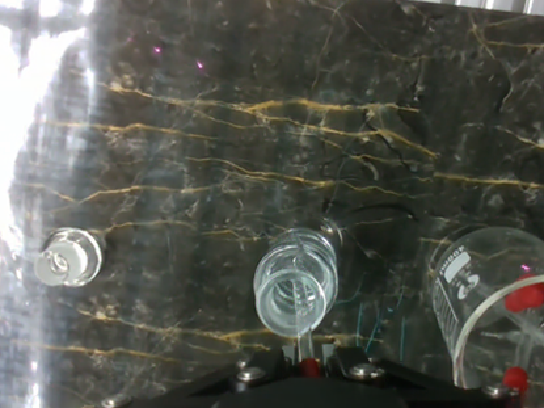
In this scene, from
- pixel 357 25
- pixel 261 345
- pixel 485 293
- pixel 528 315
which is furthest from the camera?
pixel 261 345

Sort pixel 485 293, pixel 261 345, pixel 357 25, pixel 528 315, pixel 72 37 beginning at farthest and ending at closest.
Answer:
pixel 261 345
pixel 72 37
pixel 357 25
pixel 528 315
pixel 485 293

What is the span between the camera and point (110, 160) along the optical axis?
374mm

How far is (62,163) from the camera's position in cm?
37.8

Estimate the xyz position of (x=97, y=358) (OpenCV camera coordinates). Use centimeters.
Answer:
(-11.4, 10.1, 40.2)

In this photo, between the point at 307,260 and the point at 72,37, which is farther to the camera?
the point at 72,37

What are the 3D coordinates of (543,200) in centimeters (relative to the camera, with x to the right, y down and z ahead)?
(16.1, -0.2, 34.2)

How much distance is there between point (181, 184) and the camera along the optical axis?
14.60 inches

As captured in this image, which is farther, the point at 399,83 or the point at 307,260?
the point at 399,83

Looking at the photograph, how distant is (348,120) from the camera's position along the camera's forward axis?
34.9 cm

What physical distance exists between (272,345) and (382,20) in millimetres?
212

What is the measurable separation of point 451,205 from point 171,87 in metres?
0.183

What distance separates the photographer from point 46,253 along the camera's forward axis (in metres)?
0.374

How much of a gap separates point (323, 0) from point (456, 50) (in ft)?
0.270

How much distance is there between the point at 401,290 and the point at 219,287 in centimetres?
11.5

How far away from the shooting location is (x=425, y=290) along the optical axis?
1.193ft

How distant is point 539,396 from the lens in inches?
11.43

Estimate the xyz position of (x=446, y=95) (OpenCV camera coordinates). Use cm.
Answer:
(10.2, -6.4, 33.9)

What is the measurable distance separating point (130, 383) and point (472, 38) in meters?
0.306

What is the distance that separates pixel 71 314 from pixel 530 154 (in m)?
0.304

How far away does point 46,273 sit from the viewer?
374 mm

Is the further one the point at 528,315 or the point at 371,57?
the point at 371,57

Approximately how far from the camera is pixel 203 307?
0.385 metres
